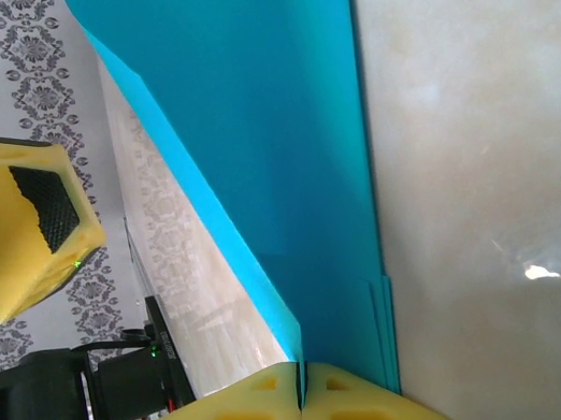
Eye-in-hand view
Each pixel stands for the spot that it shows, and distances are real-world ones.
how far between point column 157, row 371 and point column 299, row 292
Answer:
around 14.2 inches
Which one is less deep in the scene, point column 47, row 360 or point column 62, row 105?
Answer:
point column 47, row 360
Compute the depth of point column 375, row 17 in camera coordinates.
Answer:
around 2.5 inches
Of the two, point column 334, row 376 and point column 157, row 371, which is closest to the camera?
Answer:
point column 334, row 376
